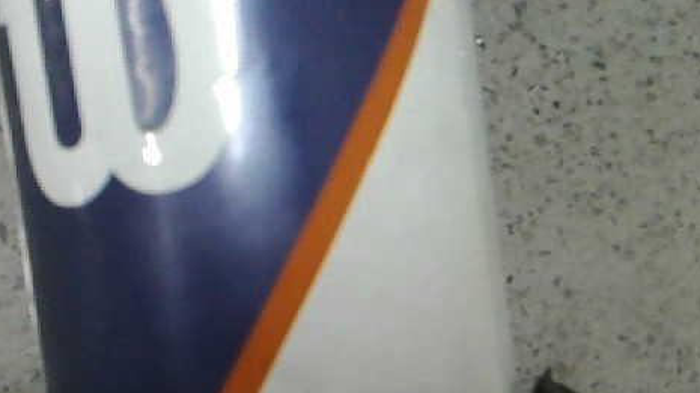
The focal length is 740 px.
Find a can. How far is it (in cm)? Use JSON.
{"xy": [241, 125], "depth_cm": 8.2}
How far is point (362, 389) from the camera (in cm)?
8.7
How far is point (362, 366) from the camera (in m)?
0.09
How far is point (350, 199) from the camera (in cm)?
8.5
